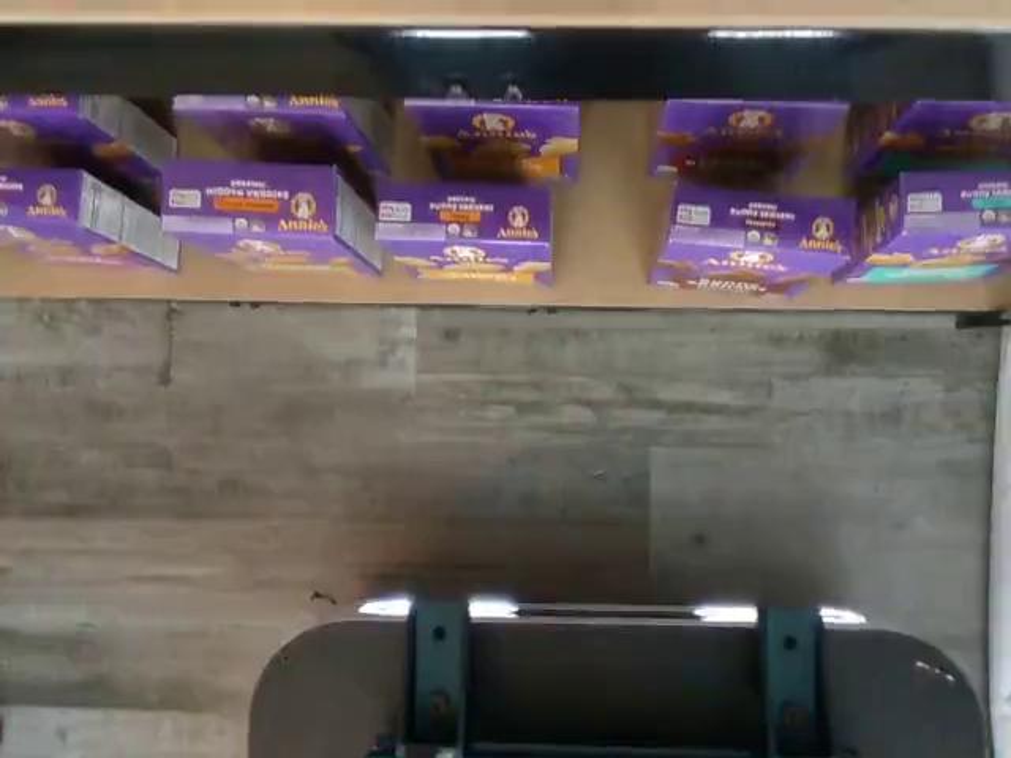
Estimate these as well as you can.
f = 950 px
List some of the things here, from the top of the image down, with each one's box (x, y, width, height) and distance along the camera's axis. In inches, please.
1. purple snack box: [174, 95, 219, 80]; 31.5 in
2. purple snack box: [0, 95, 175, 93]; 31.7 in
3. purple snack box: [404, 99, 176, 81]; 32.0 in
4. purple snack box: [652, 99, 196, 79]; 31.9 in
5. purple snack box: [848, 99, 163, 73]; 30.6 in
6. purple snack box: [163, 161, 219, 114]; 29.4 in
7. purple snack box: [0, 167, 179, 105]; 30.0 in
8. purple snack box: [847, 171, 164, 113]; 28.4 in
9. purple snack box: [376, 182, 175, 102]; 29.1 in
10. purple snack box: [652, 182, 203, 113]; 28.6 in

